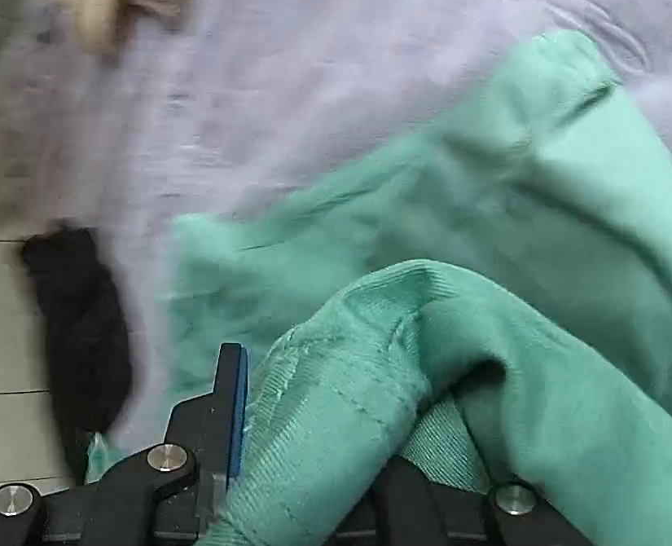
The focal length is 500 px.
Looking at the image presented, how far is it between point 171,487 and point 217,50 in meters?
0.376

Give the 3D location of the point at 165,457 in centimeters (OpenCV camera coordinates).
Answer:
(-2.8, 3.2, 7.8)

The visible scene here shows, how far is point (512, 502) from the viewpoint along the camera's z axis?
2.78 inches

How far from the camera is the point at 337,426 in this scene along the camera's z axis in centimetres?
7.9

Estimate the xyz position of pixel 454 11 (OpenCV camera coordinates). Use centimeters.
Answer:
(5.6, -11.3, 19.6)

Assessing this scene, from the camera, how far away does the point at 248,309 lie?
0.888ft

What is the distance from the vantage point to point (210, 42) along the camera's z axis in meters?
0.380

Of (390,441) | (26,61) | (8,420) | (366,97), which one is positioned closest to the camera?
(390,441)

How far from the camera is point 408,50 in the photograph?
0.717ft

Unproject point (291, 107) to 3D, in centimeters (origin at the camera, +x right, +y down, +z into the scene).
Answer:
(-2.6, -10.0, 29.2)

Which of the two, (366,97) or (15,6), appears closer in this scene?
(366,97)

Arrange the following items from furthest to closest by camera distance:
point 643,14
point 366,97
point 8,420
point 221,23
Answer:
point 8,420, point 221,23, point 366,97, point 643,14

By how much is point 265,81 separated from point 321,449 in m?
0.290

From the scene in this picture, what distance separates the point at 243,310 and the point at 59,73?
3.023 feet

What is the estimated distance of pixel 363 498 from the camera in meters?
0.078

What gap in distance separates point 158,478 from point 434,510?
0.044m

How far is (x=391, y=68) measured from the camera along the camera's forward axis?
0.227 meters

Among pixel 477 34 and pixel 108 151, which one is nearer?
pixel 477 34

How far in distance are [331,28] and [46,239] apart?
1.678ft

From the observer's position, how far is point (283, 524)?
67 millimetres

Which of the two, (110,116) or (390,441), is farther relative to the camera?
(110,116)

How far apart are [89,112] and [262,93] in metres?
0.518

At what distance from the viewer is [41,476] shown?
1632 millimetres
